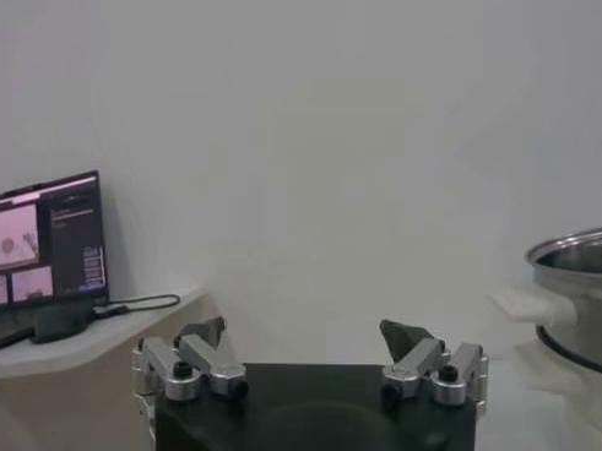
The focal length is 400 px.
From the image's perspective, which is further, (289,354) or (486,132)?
(289,354)

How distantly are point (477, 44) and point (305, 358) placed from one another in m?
0.610

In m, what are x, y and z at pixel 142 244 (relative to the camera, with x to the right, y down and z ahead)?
(-0.318, 0.038, 0.799)

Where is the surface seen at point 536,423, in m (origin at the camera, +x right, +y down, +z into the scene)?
(0.283, 0.238, 0.488)

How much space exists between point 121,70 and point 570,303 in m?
0.843

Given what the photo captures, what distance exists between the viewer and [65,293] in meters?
0.787

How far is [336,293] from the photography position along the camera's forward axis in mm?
722

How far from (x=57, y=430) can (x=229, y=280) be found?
517 millimetres

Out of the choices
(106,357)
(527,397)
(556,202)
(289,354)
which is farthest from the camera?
(106,357)

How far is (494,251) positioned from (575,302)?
1.210ft

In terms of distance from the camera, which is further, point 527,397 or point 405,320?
point 405,320

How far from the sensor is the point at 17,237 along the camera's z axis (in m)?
0.827

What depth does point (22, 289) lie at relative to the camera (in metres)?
0.814

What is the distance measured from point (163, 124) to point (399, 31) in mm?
468

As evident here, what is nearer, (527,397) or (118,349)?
(527,397)

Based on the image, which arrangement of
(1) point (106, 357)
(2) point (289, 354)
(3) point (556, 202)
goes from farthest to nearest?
(1) point (106, 357) → (2) point (289, 354) → (3) point (556, 202)

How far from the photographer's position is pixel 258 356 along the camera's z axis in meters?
0.752

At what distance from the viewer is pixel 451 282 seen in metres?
0.683

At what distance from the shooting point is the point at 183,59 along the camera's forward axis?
0.778 meters

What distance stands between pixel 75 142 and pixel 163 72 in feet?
0.803

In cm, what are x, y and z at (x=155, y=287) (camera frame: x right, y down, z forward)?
(-29.1, 12.3, 79.4)

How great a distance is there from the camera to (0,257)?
2.742ft

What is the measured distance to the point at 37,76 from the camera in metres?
0.852
